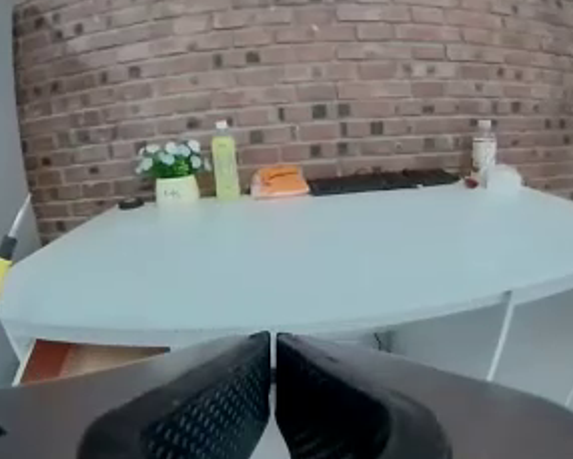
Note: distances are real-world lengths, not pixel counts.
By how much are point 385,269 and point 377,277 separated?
25 millimetres

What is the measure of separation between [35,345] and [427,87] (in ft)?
3.852

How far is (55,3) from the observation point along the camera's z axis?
657 millimetres

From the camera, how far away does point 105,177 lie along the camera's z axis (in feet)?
2.853

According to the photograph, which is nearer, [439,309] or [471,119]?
[439,309]

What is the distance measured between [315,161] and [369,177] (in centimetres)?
17.0

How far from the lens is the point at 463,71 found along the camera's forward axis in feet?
2.685

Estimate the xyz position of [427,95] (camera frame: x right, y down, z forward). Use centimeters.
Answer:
(44.8, -41.0, 84.1)

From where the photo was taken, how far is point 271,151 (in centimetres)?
87.6

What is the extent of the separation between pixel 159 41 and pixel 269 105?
38.6 cm

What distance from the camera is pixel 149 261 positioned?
0.484 m

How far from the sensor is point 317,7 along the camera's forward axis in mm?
735

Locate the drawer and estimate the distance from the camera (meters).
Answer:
[67,359], 0.511 meters

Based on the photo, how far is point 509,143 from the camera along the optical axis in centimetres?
90.9

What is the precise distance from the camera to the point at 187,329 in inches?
12.68

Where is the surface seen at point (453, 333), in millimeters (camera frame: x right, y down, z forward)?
(346, 223, 582)

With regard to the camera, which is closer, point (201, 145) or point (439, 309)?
point (439, 309)
